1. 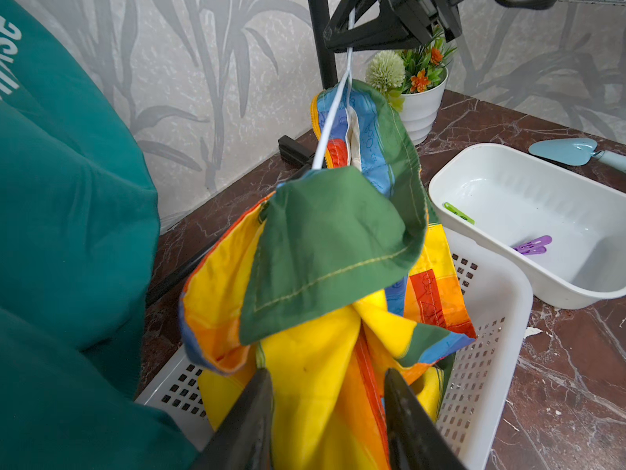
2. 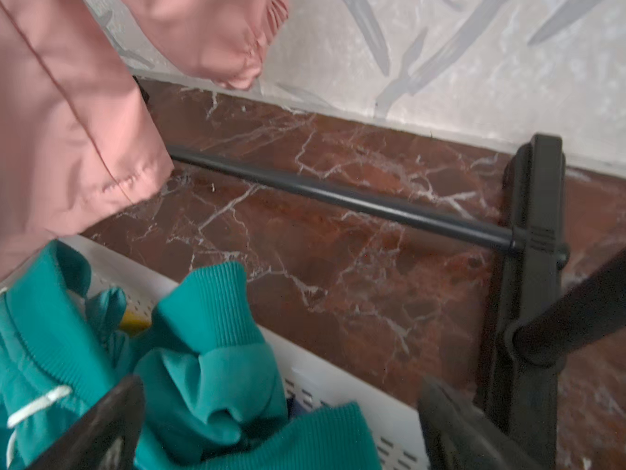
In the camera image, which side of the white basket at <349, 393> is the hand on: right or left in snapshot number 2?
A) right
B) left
B)
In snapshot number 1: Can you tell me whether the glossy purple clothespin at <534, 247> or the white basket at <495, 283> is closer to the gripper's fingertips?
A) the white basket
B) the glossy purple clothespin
A)
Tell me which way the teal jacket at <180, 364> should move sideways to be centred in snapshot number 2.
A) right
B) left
A)
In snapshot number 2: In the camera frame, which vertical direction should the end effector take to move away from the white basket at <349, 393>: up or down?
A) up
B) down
A)
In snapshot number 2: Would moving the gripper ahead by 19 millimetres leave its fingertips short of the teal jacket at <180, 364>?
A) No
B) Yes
B)
